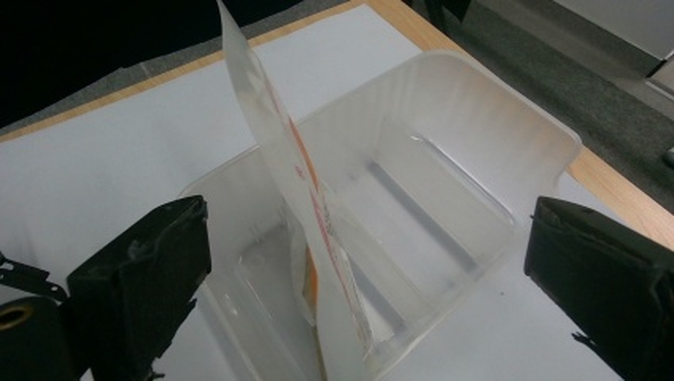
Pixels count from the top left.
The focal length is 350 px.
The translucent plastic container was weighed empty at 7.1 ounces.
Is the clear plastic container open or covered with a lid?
It is open at the top, with no lid on it.
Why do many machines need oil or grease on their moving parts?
Oil or grease reduces friction, so the parts move smoothly and wear out more slowly.
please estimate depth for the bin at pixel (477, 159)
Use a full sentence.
The distance between the lens and the bin at pixel (477, 159) is 28.8 centimetres.
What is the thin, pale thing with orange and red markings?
It looks like a flat packet or pouch.
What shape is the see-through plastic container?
It is roughly rectangular with rounded corners.
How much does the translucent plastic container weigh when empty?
It weighs 7.1 ounces when empty.
